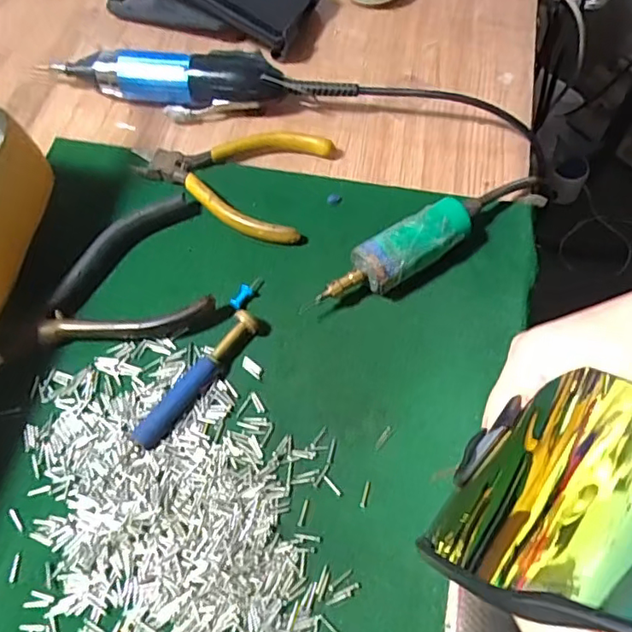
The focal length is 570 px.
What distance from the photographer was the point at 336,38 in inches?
16.40

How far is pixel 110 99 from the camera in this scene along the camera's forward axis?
0.39 metres

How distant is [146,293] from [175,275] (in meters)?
0.02

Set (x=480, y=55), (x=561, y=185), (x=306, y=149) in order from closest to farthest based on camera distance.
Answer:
(x=306, y=149)
(x=480, y=55)
(x=561, y=185)

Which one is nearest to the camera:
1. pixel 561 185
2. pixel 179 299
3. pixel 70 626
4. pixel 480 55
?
pixel 70 626

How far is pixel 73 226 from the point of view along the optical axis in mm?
346

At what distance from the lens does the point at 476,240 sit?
33.1 cm

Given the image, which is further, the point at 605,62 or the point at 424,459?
the point at 605,62

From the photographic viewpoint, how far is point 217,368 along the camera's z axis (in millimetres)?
298

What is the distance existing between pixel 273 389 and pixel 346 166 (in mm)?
157

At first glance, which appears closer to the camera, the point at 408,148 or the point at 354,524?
the point at 354,524

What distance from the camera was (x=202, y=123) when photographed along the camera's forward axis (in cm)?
38.6

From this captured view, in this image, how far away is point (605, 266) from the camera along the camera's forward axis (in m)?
1.22

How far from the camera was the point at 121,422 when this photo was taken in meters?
0.29

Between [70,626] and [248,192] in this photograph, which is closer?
[70,626]

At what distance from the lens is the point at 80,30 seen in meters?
0.43

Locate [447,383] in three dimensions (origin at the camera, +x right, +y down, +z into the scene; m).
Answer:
(0.069, 0.035, 0.295)

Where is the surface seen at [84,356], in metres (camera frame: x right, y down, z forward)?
(-0.125, 0.022, 0.306)

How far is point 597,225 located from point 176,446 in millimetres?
1219

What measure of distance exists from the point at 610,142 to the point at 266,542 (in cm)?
136.9

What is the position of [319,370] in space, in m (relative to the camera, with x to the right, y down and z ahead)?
(0.002, 0.029, 0.302)

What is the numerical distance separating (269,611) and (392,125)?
29.6 centimetres

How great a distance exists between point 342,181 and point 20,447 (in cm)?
23.4
